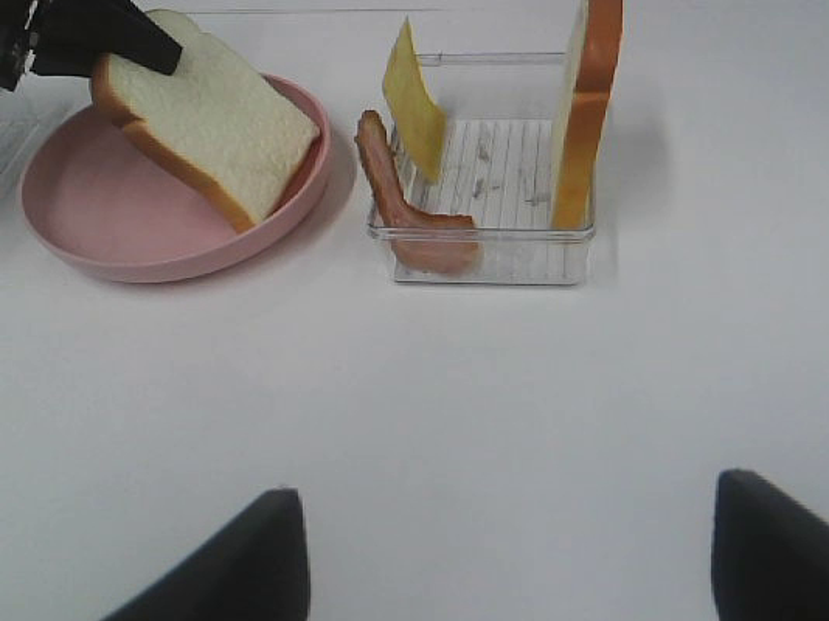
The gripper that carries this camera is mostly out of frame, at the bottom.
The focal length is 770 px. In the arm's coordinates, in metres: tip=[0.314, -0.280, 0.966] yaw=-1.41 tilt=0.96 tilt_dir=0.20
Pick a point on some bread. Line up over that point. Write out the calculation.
Bread: pixel (211, 120)
Where the gripper would land: below the picture
Error right in the picture ~ -0.188 m
Error up in the picture ~ 0.352 m
Picture right, in the arm's axes = (cos(yaw), sin(yaw)) = (cos(-1.41), sin(-1.41)) = (0.160, -0.987)
Picture up, in the arm's axes = (-sin(yaw), cos(yaw)) = (0.987, 0.160)
Move = error right * picture right + error up * picture up = -0.188 * (0.160, -0.987) + 0.352 * (0.987, 0.160) = (0.317, 0.242) m
Goal = tip + move = (0.314, -0.280) + (0.317, 0.242) = (0.631, -0.038) m
Length of the move = sqrt(0.317**2 + 0.242**2) = 0.399 m
Lined up before moving (within 0.02 m)? 0.399 >= 0.02, so no
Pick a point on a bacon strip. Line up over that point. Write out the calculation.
Bacon strip: pixel (446, 258)
Where the gripper would land: below the picture
Error right in the picture ~ -0.041 m
Error up in the picture ~ 0.263 m
Picture right, in the arm's axes = (cos(yaw), sin(yaw)) = (cos(-1.41), sin(-1.41)) = (0.160, -0.987)
Picture up, in the arm's axes = (-sin(yaw), cos(yaw)) = (0.987, 0.160)
Move = error right * picture right + error up * picture up = -0.041 * (0.160, -0.987) + 0.263 * (0.987, 0.160) = (0.253, 0.083) m
Goal = tip + move = (0.314, -0.280) + (0.253, 0.083) = (0.567, -0.197) m
Length of the move = sqrt(0.253**2 + 0.083**2) = 0.266 m
Lined up before moving (within 0.02 m)? 0.266 >= 0.02, so no
